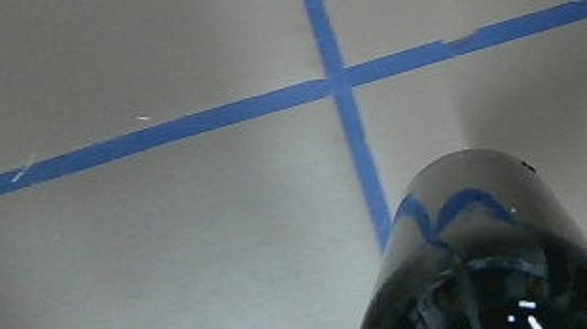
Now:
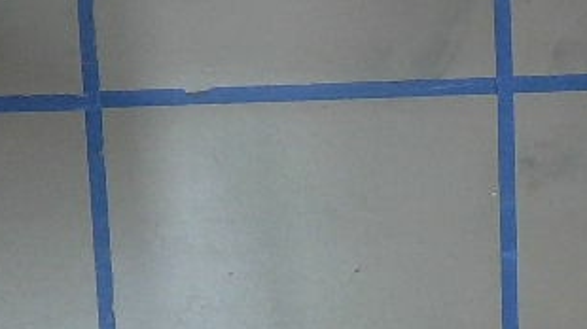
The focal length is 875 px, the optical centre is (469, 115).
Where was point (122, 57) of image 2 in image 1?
[361, 22]
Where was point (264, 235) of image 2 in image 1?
[578, 191]
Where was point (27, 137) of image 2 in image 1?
[274, 145]
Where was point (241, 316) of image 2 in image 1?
hidden
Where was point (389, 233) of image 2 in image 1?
out of view
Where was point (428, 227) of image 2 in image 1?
out of view
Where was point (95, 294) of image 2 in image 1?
hidden
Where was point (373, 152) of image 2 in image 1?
out of view
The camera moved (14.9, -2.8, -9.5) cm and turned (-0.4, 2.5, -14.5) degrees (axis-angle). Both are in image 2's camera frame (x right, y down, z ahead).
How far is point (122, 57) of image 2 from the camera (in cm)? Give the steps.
Match in image 1: (361, 22)
Lens distortion: small
Without the rotation = (361, 22) rotated by (0.4, -2.5, 14.5) degrees = (350, -14)
Disparity in x = 350 - 122 = 228 px
Pixels from centre = 350 - 469 = -119 px
Depth = (focal length · move right - pixels from centre · move ahead) / disparity = (875 · 14.9 - (-119) · (-9.5)) / 228 = (13037.5 - 1130.5) / 228 = 11907 / 228 = 52.2 cm
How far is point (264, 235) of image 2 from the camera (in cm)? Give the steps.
Match in image 1: (578, 191)
Lens distortion: small
Without the rotation = (578, 191) rotated by (0.4, -2.5, 14.5) degrees = (518, 205)
Disparity in x = 518 - 264 = 254 px
Pixels from centre = 518 - 469 = 49 px
Depth = (focal length · move right - pixels from centre · move ahead) / disparity = (875 · 14.9 - 49 · (-9.5)) / 254 = (13037.5 - (-465.5)) / 254 = 13503 / 254 = 53.2 cm
